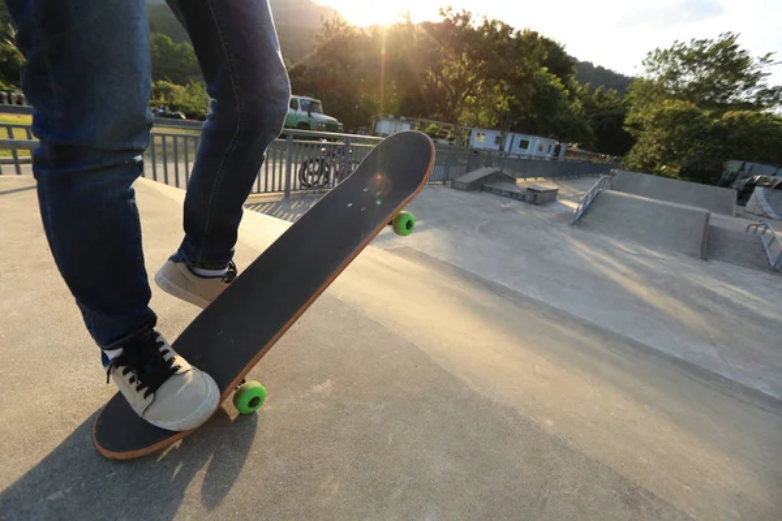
From this vantage point, how far off is the skateboard?
Options: 47.0 centimeters | 30.0 centimeters | 73.7 centimeters
Answer: 73.7 centimeters
